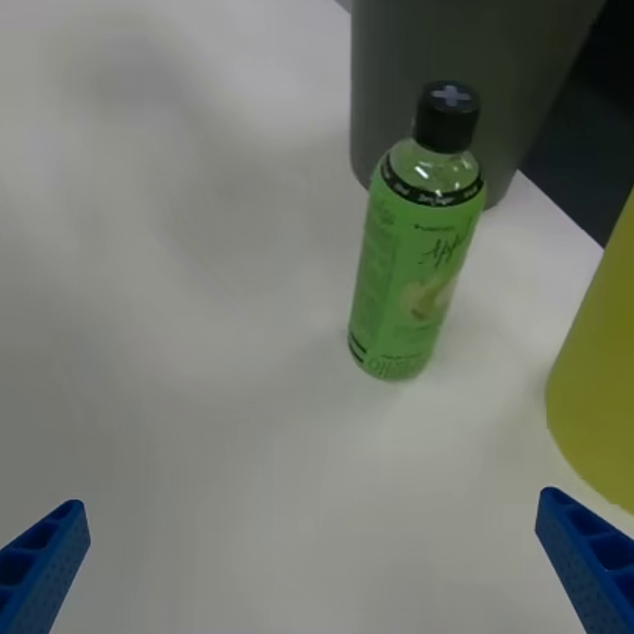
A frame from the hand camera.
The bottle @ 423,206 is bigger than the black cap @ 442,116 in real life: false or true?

True.

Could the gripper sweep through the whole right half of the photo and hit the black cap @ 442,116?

Yes.

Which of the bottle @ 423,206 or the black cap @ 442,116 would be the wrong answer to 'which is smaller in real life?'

The bottle.

